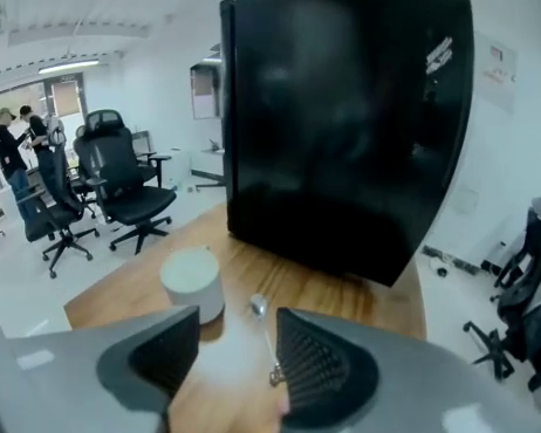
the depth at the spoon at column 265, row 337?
238 mm

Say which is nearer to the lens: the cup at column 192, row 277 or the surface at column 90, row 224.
the cup at column 192, row 277

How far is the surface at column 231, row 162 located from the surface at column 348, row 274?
337 mm

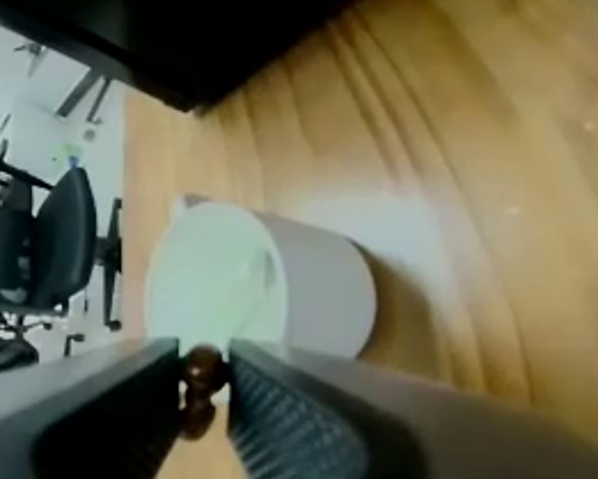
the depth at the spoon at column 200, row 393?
108 mm

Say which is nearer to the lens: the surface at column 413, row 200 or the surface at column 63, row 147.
the surface at column 413, row 200

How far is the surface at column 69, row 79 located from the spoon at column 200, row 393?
2760 mm

